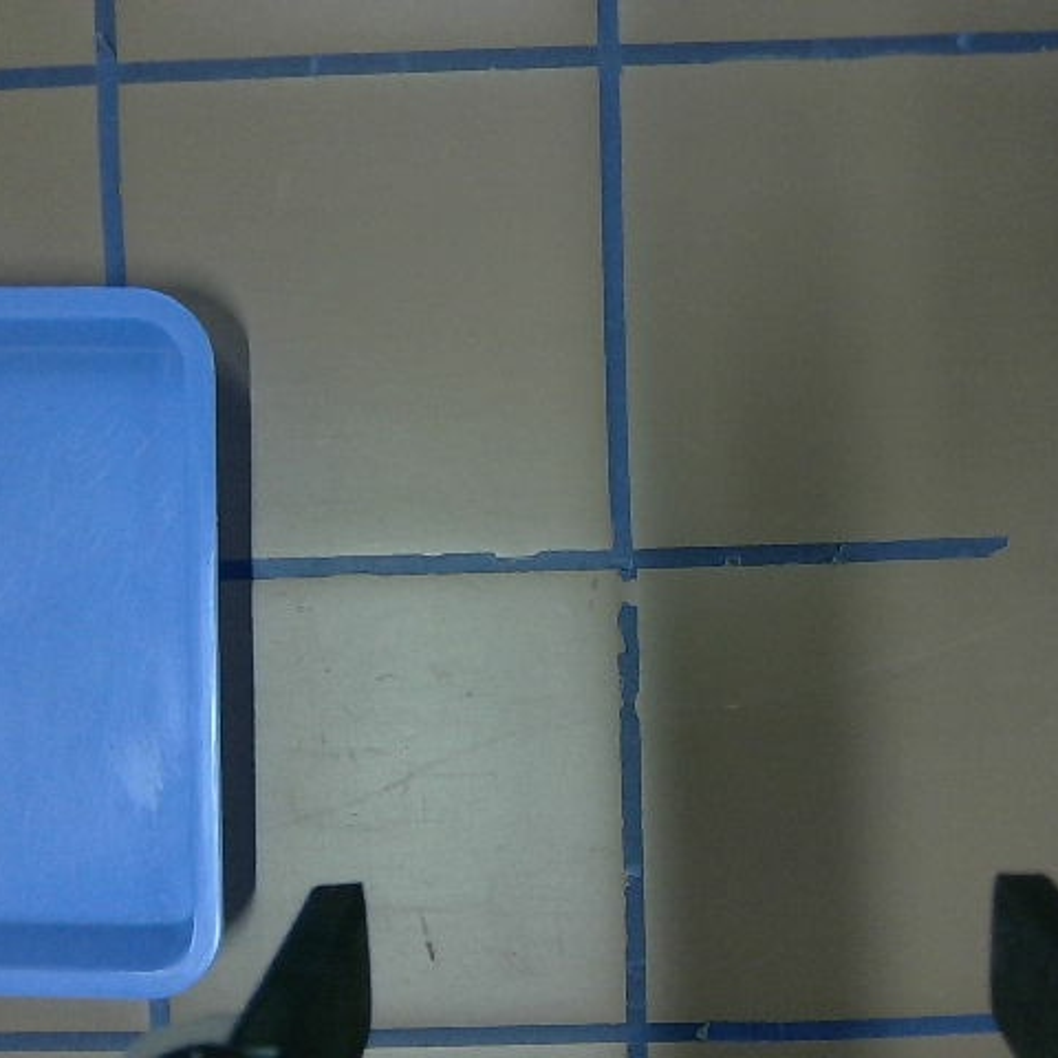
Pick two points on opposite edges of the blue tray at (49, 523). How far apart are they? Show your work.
True size ≈ 33.4 cm
Edge pixels: (50, 289), (50, 995)
Apparent size = 995 - 289 = 706 px
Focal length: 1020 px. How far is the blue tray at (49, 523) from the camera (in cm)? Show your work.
Depth = focal length · true size / apparent size = 1020 · 33.4 / 706 = 48.3 cm
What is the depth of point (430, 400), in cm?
49.2
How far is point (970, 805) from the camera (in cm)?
50.3
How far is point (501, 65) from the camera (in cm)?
48.1
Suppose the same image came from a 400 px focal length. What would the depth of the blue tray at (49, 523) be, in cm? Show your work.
Depth = focal length · true size / apparent size = 400 · 33.4 / 706 = 18.9 cm
